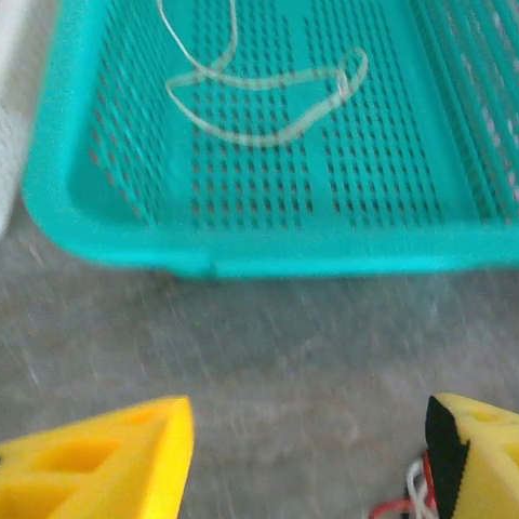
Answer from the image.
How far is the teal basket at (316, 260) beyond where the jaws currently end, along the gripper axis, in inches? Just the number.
2.4
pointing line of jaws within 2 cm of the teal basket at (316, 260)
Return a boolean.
true
